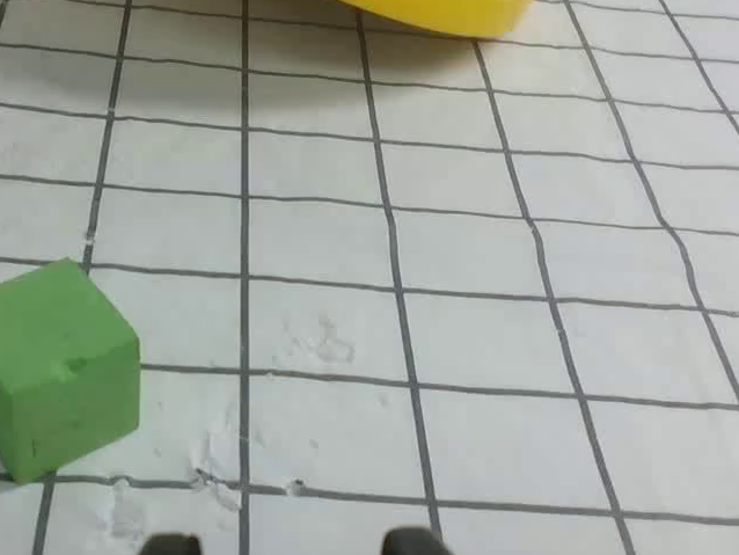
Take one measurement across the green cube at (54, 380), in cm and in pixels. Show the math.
Physical size ≈ 4.5 cm
Opposite edges: (6, 282), (89, 451)
Size in the image = √((89 - 6)² + (451 - 282)²) = 188 px
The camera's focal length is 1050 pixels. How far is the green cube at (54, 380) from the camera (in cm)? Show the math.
Distance from the camera = focal length × physical size / size in the image = 1050 × 4.5 / 188 = 25.1 cm
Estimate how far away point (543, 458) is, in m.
0.276
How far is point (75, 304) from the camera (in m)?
0.250
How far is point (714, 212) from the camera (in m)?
0.360
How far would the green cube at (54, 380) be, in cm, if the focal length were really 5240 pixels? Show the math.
Distance from the camera = focal length × physical size / size in the image = 5240 × 4.5 / 188 = 125.4 cm
